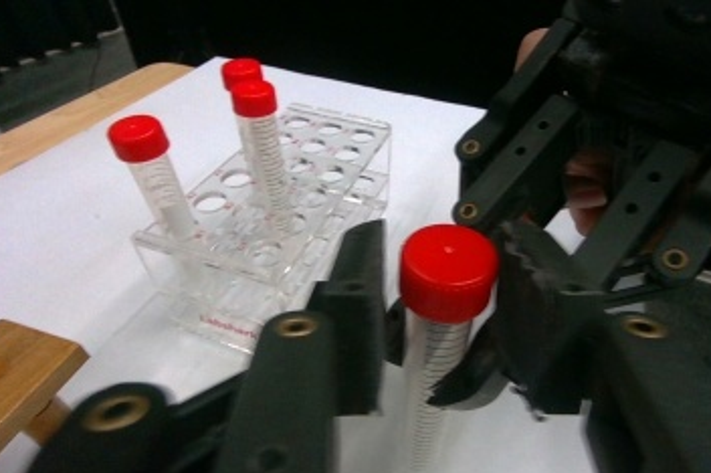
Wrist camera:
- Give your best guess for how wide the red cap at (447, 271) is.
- 2 centimeters
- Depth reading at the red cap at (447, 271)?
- 8 centimeters
